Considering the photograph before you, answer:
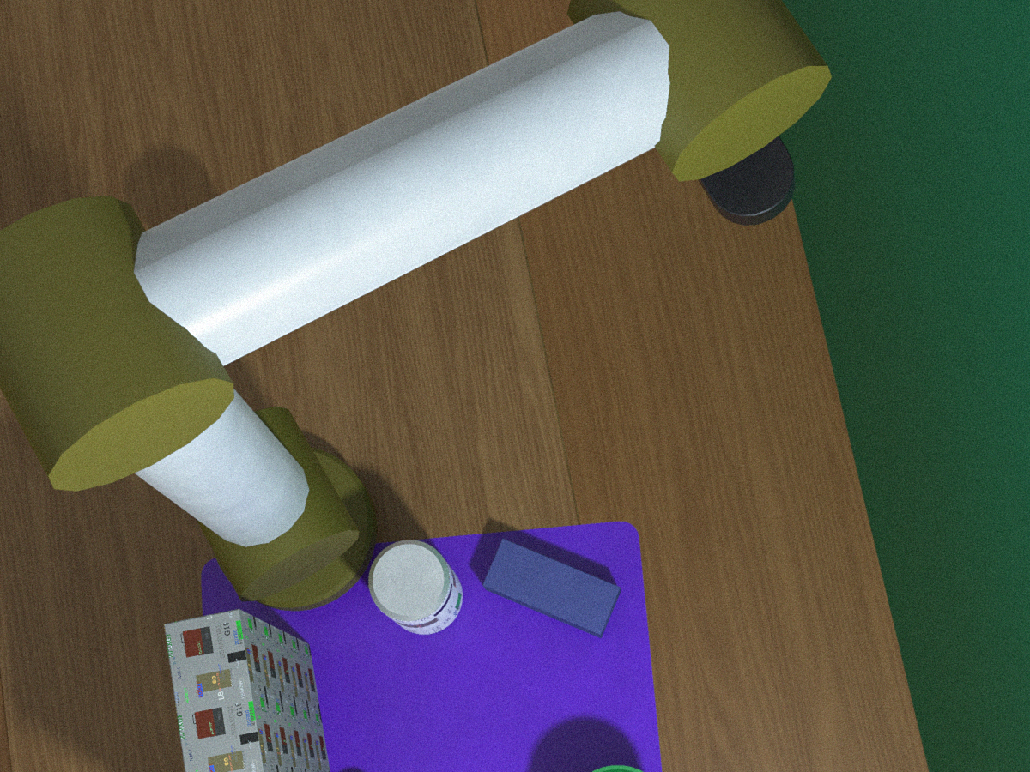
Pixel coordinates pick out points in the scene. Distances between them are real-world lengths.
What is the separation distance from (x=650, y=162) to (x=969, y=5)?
1054 mm

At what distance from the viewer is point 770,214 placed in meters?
1.18

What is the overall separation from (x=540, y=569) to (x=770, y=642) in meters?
0.77

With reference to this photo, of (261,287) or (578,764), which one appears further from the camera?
(578,764)

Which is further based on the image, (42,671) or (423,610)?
(42,671)

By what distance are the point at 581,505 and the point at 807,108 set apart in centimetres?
124.9

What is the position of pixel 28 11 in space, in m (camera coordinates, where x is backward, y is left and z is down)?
(-1.704, 0.467, -0.360)

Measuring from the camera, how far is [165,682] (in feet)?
5.08

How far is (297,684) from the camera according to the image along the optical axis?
4.739ft

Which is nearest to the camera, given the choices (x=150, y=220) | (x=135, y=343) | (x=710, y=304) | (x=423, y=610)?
(x=135, y=343)

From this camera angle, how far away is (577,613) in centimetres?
150.1

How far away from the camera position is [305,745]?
4.671ft

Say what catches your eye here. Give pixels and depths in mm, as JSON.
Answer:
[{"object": "block", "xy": [552, 588], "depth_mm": 1508}]

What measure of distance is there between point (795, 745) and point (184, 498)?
121.0cm

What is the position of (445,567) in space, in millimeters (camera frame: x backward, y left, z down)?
(-1434, 56, 147)

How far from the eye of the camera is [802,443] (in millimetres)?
2264

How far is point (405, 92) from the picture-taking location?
166.0cm

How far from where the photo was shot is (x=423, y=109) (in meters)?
0.97
